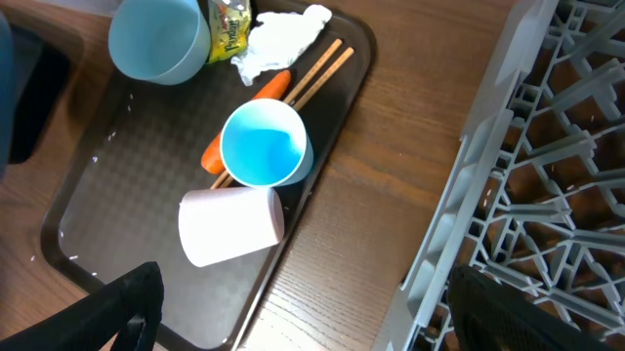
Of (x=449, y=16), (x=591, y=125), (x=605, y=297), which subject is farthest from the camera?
(x=449, y=16)

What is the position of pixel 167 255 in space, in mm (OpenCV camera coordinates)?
(-164, 95, 366)

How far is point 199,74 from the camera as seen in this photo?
0.384 metres

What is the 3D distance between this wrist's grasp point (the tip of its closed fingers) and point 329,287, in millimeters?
244

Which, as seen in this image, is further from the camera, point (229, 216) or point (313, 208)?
point (313, 208)

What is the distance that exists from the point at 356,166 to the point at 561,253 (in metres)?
0.193

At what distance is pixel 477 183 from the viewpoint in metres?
0.213

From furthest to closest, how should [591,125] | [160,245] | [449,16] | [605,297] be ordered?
1. [160,245]
2. [449,16]
3. [591,125]
4. [605,297]

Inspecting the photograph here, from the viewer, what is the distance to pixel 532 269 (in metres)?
0.272

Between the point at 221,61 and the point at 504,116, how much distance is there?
1.002 ft

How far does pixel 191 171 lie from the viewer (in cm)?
37.1

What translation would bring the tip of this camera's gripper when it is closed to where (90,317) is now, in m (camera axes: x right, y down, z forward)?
(-0.048, -0.003, -0.026)

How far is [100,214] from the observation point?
1.290ft

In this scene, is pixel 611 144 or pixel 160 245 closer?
pixel 611 144

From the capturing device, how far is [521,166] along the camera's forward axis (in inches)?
11.54

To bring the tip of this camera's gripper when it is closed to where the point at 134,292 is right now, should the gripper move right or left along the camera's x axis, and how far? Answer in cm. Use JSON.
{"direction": "left", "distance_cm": 4.7}

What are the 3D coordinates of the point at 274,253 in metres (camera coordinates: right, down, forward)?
(-0.036, 0.084, 0.334)

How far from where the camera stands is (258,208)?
28.5 centimetres

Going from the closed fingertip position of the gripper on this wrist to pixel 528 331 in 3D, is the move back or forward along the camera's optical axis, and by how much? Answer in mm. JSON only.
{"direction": "back", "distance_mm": 28}

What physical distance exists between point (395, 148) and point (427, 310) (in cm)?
16.6

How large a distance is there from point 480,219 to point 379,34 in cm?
21.8

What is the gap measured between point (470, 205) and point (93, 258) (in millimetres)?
423

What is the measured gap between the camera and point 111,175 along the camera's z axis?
0.396 m

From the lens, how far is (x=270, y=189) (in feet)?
0.967

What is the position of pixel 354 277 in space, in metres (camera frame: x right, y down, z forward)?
(0.046, 0.105, 0.319)

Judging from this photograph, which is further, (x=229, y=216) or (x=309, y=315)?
(x=309, y=315)

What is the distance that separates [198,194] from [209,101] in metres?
0.130
